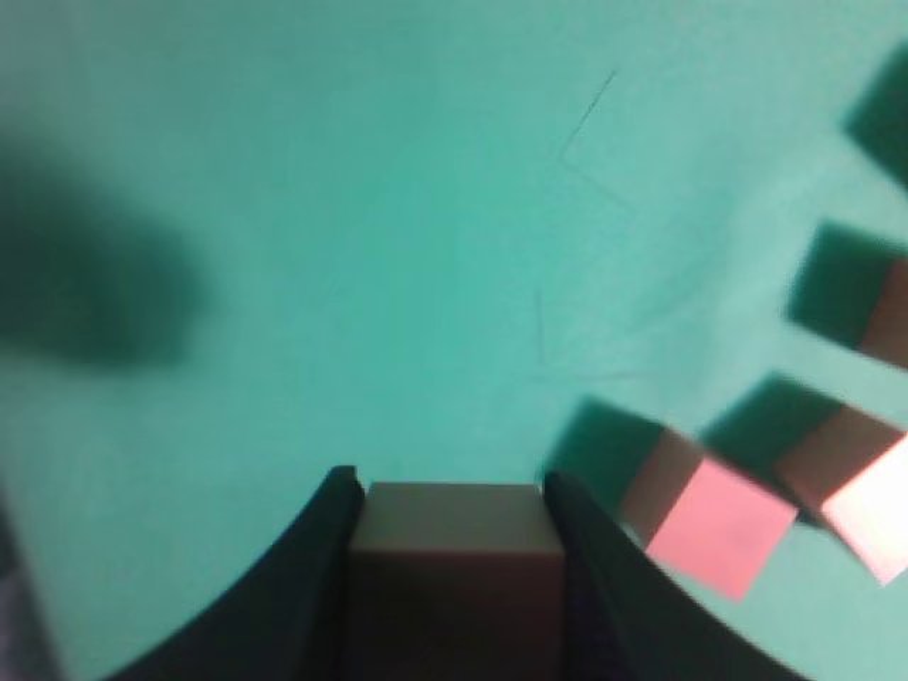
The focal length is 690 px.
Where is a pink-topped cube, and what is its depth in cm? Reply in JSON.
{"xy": [707, 521], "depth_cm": 18.6}
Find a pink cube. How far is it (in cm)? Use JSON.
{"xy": [846, 471], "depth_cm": 18.7}
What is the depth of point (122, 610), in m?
0.213
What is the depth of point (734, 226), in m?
0.201
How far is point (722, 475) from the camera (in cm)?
18.5
